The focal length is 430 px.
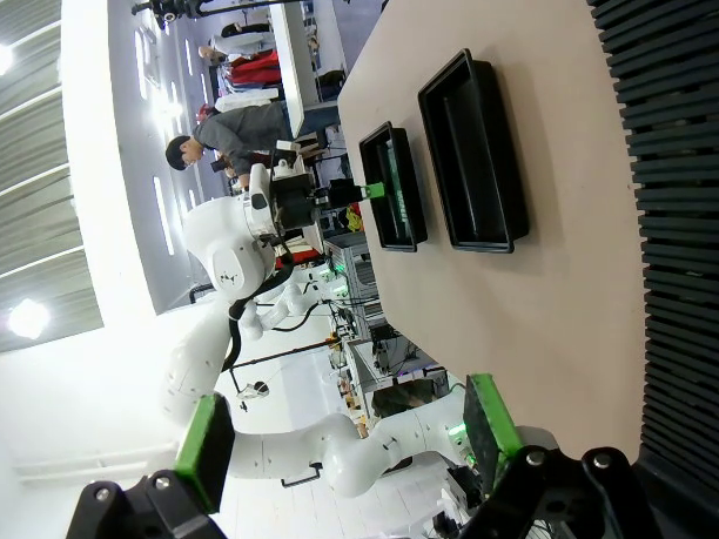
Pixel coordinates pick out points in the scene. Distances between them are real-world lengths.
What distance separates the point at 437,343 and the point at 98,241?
13.778 feet

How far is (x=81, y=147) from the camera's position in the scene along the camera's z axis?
367.5 centimetres

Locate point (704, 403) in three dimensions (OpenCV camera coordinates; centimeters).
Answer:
(19.8, 7.5, 17.8)

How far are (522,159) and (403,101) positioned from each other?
0.986 feet

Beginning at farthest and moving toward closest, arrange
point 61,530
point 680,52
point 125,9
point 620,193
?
point 125,9, point 61,530, point 620,193, point 680,52

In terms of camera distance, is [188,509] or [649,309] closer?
[188,509]

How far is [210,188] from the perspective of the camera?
670.5cm

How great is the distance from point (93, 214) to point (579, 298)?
4567 mm

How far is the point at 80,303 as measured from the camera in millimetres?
3909

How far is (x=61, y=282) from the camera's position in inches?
152.03

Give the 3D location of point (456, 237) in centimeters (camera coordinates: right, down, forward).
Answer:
(11.1, -3.7, 47.9)

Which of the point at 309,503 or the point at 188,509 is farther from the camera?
the point at 309,503

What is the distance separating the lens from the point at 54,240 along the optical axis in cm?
382.1

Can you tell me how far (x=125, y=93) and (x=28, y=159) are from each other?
1.36 metres

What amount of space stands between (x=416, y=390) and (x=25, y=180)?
4.65m

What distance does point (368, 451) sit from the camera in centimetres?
91.3

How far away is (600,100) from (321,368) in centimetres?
267.1

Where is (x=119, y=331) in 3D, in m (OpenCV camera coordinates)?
(-2.450, 0.615, 3.836)

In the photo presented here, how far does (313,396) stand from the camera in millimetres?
2647

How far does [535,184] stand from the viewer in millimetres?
347

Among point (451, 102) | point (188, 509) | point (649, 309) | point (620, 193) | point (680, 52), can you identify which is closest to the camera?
point (188, 509)

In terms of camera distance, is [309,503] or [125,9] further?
[125,9]

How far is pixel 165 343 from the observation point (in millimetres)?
3976
